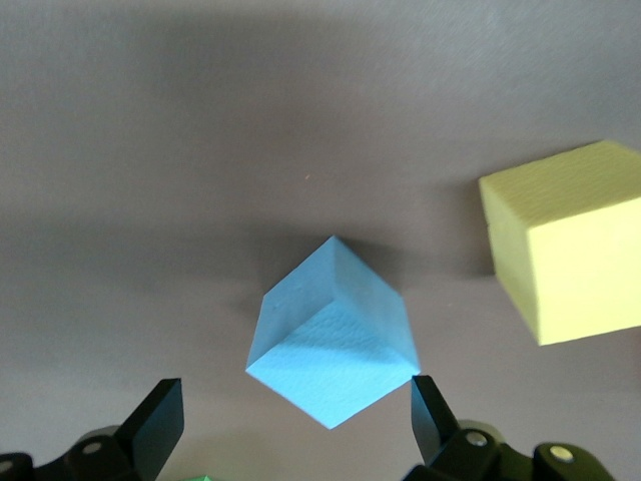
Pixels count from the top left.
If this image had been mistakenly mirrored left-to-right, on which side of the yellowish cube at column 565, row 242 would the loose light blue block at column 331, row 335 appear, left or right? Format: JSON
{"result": "right"}
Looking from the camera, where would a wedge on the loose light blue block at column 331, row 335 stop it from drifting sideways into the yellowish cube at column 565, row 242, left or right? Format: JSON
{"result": "right"}
